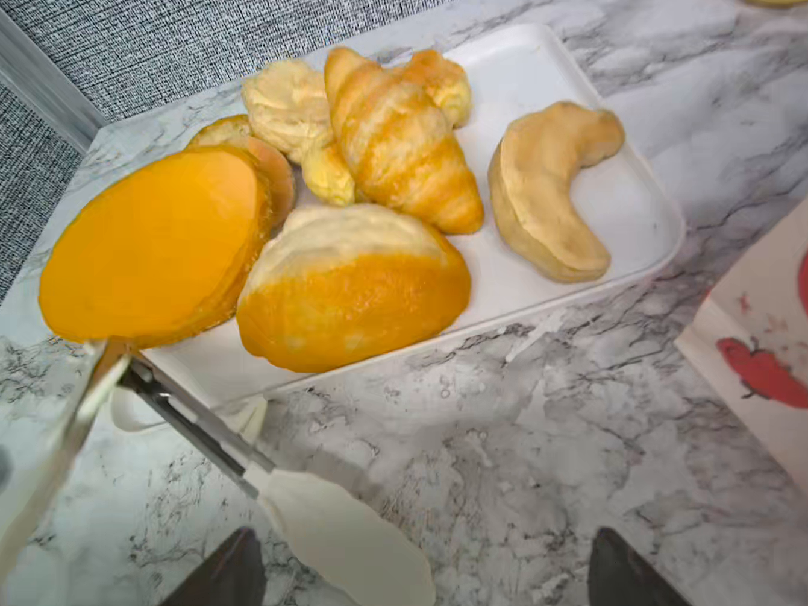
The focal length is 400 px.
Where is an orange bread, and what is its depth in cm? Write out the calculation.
Location: (155, 254)
Opposite edges: (41, 308), (270, 205)
Size in pixels = √((270 − 41)² + (308 − 205)²) = 251 px
Real size ≈ 15.8 cm
Distance from the camera = focal length × real size ÷ size in pixels = 400 × 15.8 ÷ 251 = 25.2 cm
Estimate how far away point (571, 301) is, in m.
0.228
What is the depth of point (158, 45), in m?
0.493
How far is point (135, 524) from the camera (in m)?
0.237
